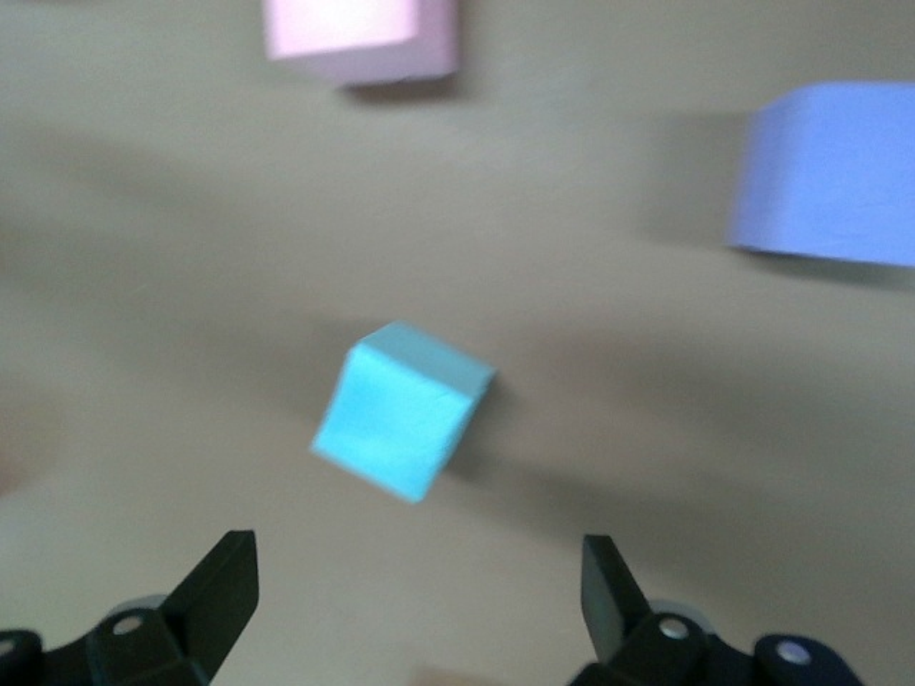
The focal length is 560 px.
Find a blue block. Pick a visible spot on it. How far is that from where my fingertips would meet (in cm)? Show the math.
Where the fingertips would meet: at (424, 546), depth ≈ 16.4 cm
Blue block: at (408, 393), depth ≈ 25.8 cm
Ahead = object depth - fingertip depth = 25.8 - 16.4 = 9.4 cm
Right of the fingertips ≈ -1.4 cm
Down from the fingertips ≈ -3.7 cm
Distance = √(ahead² + right² + down²) = √(9.4² + (-1.4)² + (-3.7)²) = 10.2 cm
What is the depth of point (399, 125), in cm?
29.3
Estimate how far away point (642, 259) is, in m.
0.28
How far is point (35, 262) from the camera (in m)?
0.37
